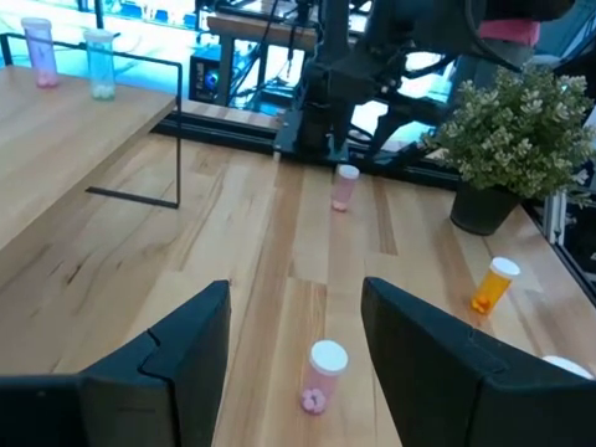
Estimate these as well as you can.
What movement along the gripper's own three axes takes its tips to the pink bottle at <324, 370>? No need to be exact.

Right by 4 centimetres; down by 13 centimetres; forward by 13 centimetres.

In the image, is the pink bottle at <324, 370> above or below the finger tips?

Below.

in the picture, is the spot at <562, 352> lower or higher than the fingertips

Lower.

